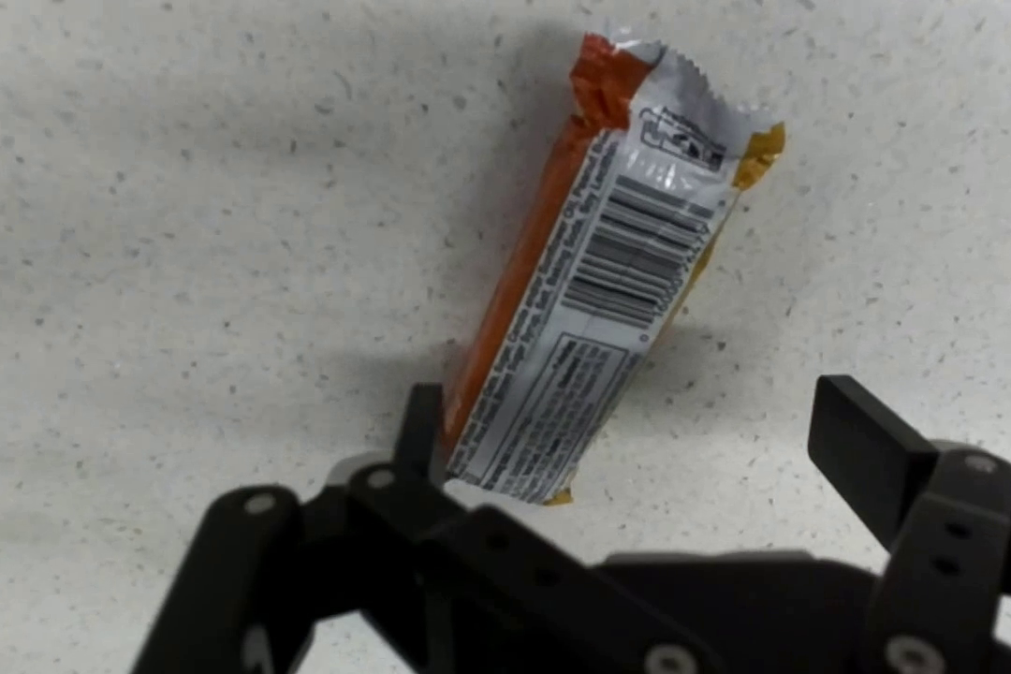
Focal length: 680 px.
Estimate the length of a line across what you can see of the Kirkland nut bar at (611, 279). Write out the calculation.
Actual size ~ 11.5 cm
Endpoints: (527, 501), (694, 65)
Size in pixels = sqrt((694 - 527)**2 + (501 - 65)**2) = 467 px
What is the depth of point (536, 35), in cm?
15.2
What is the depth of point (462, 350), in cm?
19.1
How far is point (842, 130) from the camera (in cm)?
16.1
